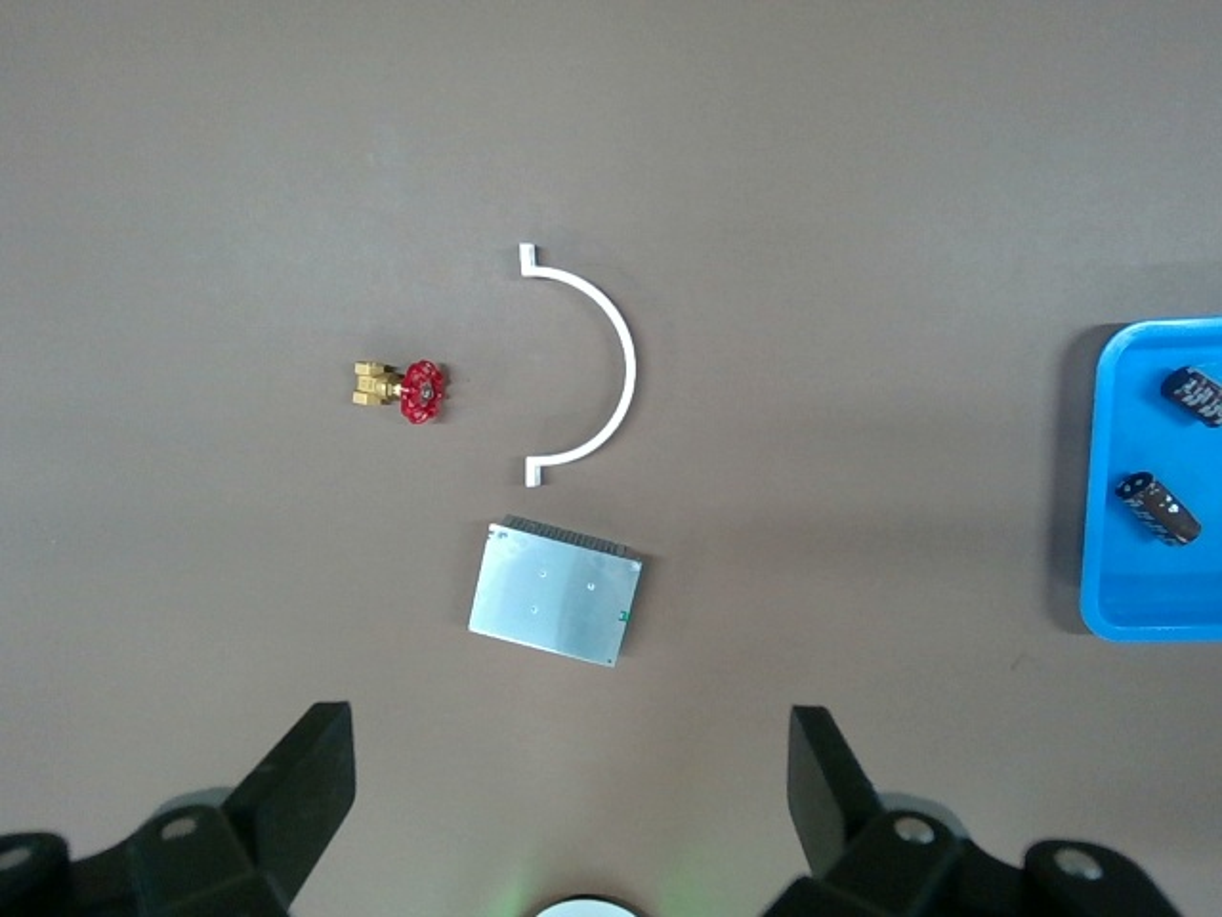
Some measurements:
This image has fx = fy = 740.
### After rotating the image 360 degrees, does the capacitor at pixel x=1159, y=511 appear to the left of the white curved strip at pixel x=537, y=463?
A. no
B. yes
A. no

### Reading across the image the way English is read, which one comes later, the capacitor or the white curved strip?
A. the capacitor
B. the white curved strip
A. the capacitor

